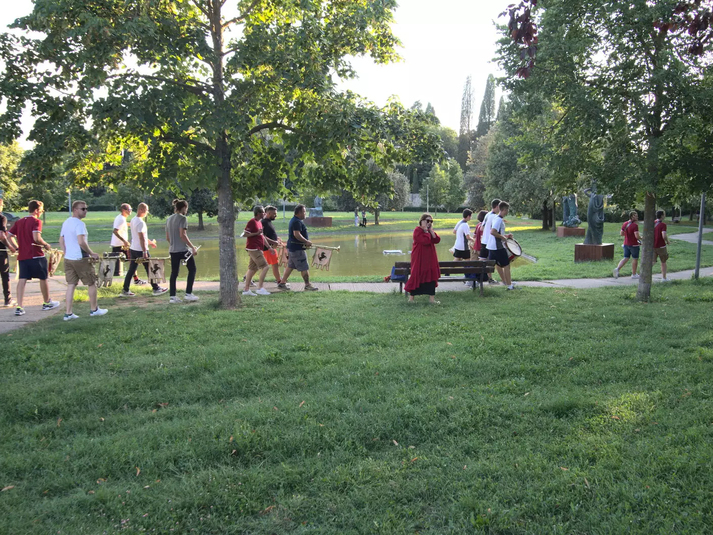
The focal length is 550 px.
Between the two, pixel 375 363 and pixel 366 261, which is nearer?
pixel 375 363

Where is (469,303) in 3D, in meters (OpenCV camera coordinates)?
(1.95, 0.62, 9.33)

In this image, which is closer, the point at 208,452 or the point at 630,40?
the point at 208,452

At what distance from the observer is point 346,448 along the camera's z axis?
4.00 meters

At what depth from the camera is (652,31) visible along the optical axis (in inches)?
306

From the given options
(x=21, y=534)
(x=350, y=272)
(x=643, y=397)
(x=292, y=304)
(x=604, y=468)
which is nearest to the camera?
(x=21, y=534)

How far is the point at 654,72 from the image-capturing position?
769cm

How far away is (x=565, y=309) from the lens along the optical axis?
28.5 feet

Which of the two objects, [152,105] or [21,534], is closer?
[21,534]

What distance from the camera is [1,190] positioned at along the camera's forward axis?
25648 millimetres

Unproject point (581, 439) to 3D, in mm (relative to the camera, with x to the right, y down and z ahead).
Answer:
(1666, 1272, 4007)

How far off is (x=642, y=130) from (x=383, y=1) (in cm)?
453

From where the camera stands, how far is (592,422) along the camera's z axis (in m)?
4.28

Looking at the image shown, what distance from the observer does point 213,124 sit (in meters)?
7.49

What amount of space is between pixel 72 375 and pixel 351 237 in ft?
96.8

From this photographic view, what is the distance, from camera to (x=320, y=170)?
30.1ft

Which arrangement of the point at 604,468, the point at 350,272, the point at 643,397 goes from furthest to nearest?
the point at 350,272 > the point at 643,397 > the point at 604,468

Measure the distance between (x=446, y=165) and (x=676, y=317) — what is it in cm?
410

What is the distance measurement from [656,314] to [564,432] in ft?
16.6

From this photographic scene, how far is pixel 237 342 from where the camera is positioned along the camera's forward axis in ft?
22.1

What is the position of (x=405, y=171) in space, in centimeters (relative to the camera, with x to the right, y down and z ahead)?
(651, -1285, 7294)

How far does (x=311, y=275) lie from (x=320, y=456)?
12.1 meters

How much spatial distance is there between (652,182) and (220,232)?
684 cm
